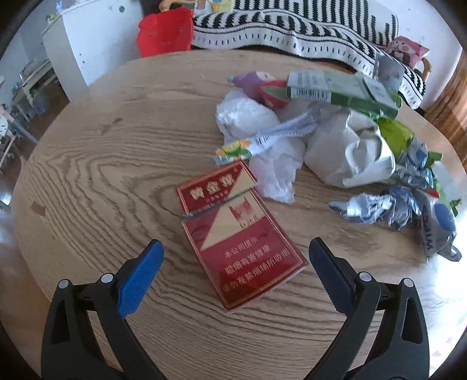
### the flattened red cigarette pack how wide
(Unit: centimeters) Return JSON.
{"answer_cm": 5.2}

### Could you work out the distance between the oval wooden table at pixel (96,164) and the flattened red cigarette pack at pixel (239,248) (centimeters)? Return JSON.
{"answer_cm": 18.9}

